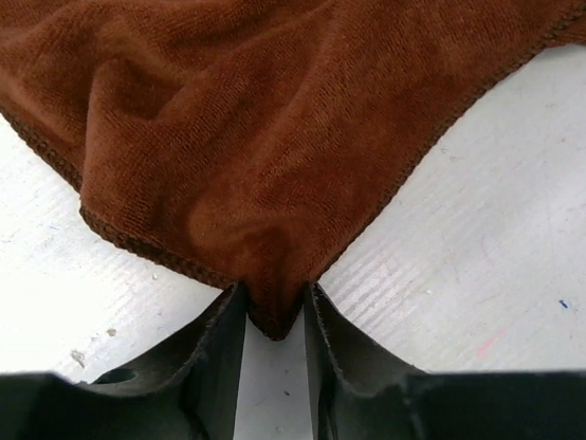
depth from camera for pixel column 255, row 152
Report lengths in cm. 14.0cm
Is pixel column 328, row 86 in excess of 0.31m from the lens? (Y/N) N
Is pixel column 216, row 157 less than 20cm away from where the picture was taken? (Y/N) Y
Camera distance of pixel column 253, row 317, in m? 0.150m
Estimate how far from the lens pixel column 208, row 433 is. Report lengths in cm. 8.0cm
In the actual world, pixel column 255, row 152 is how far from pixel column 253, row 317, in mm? 59mm
